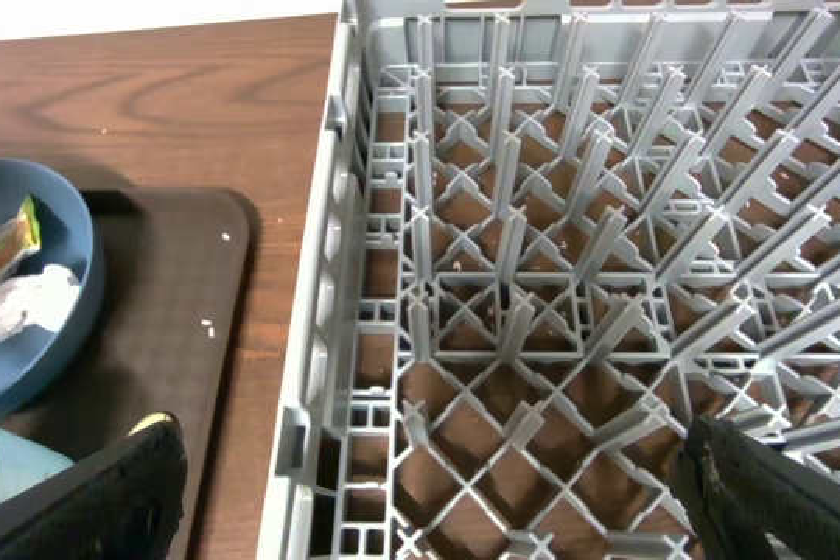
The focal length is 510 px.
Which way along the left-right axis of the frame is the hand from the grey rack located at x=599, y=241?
left
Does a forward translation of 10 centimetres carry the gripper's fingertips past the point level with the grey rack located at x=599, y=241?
no
